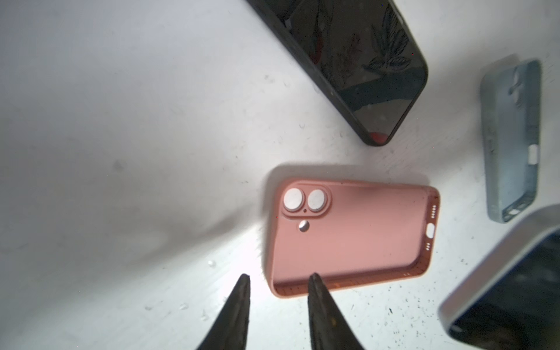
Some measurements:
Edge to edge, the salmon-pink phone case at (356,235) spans 0.076 m.
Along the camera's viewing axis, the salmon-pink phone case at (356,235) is 0.152 m out.
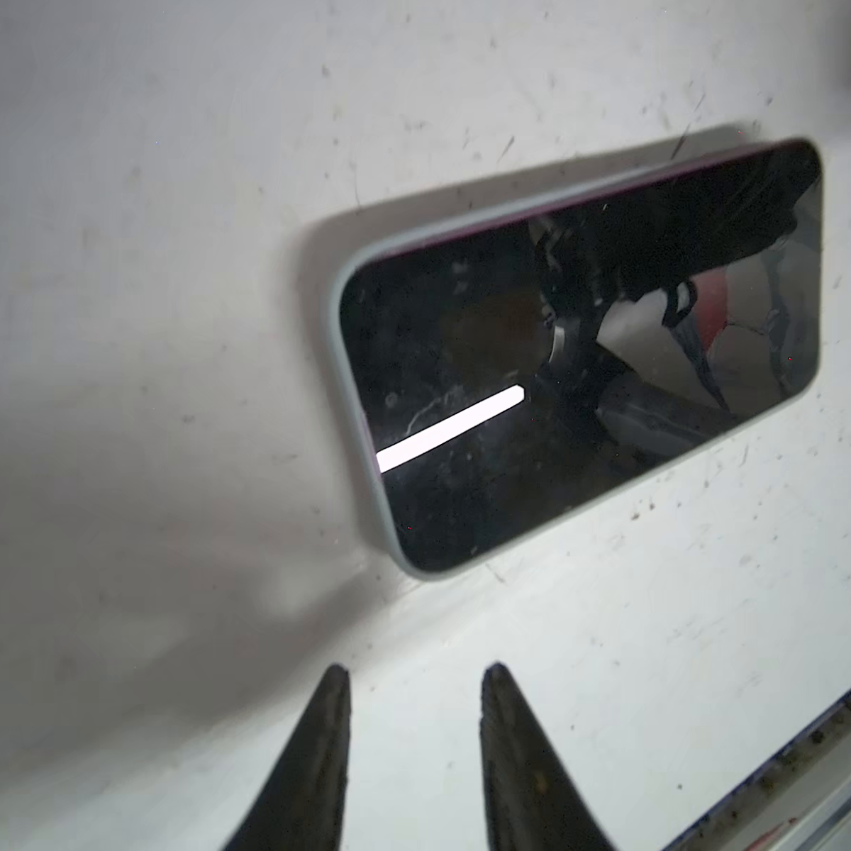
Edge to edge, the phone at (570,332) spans 0.072 m.
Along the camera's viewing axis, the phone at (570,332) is 0.118 m out.
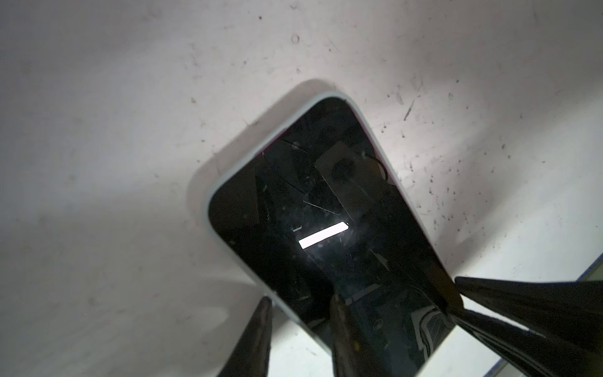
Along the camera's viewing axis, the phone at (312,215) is 0.089 m out.
